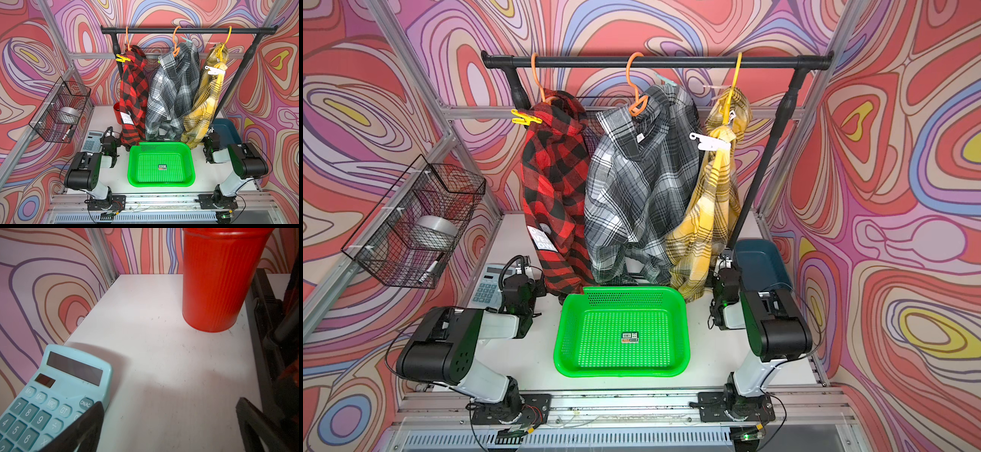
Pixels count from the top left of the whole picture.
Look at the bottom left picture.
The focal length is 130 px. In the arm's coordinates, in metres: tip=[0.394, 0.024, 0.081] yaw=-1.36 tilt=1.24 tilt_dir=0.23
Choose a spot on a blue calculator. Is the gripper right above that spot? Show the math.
Blue calculator: pixel (41, 401)
Where the gripper would land: (168, 429)
Gap right in the picture ~ -0.151 m
Gap up in the picture ~ 0.023 m
Picture right, in the arm's axes = (cos(yaw), sin(yaw)) = (cos(-1.36), sin(-1.36)) = (0.209, -0.978)
Picture up, in the arm's axes = (-sin(yaw), cos(yaw)) = (0.978, 0.209)
Move = gap right * picture right + gap up * picture up = -0.151 * (0.209, -0.978) + 0.023 * (0.978, 0.209) = (-0.009, 0.152) m
Goal = tip + move = (0.394, 0.024) + (-0.009, 0.152) = (0.385, 0.176) m
Distance to move = sqrt((-0.009)**2 + 0.152**2) = 0.152 m
Lined up (within 0.02 m)? 0.152 >= 0.02, so no
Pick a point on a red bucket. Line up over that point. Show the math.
Red bucket: pixel (218, 280)
Where the gripper would land: (168, 429)
Gap right in the picture ~ 0.070 m
Gap up in the picture ~ 0.131 m
Picture right, in the arm's axes = (cos(yaw), sin(yaw)) = (cos(-1.36), sin(-1.36)) = (0.209, -0.978)
Picture up, in the arm's axes = (-sin(yaw), cos(yaw)) = (0.978, 0.209)
Move = gap right * picture right + gap up * picture up = 0.070 * (0.209, -0.978) + 0.131 * (0.978, 0.209) = (0.143, -0.041) m
Goal = tip + move = (0.394, 0.024) + (0.143, -0.041) = (0.537, -0.017) m
Distance to move = sqrt(0.143**2 + (-0.041)**2) = 0.149 m
Lined up to begin with (within 0.02 m)? 0.149 >= 0.02, so no
